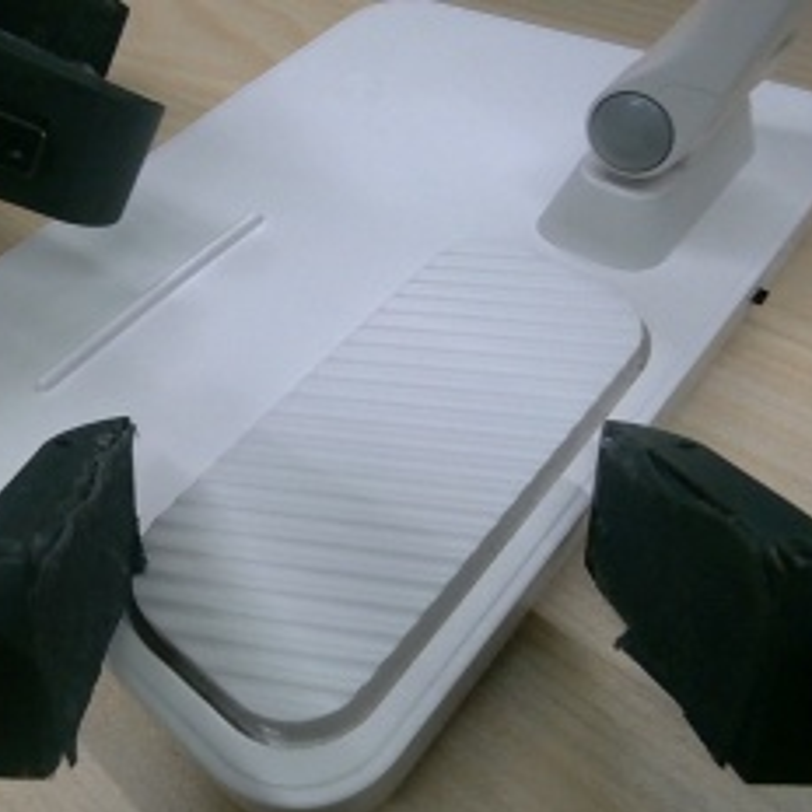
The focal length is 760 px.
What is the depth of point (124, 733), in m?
0.109
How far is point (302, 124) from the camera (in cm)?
16.8
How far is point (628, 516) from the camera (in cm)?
8.1
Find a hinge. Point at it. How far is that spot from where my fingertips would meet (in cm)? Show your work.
Where the fingertips would meet: pixel (356, 463), depth ≈ 11.2 cm
Hinge: pixel (656, 134), depth ≈ 11.3 cm
Ahead = object depth − fingertip depth = 11.3 − 11.2 = 0.1 cm
Right of the fingertips ≈ 4.5 cm
Down from the fingertips ≈ -4.9 cm
Distance = √(ahead² + right² + down²) = √(0.1² + 4.5² + (-4.9)²) = 6.7 cm
